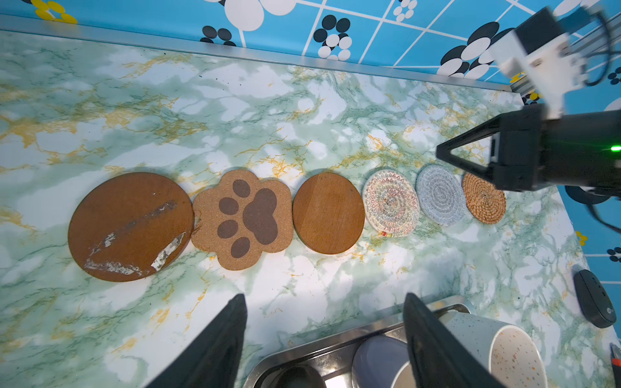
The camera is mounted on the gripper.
Distance from the claw tips to the scuffed brown disc seen at (131, 226) is estimated at twenty-five centimetres.
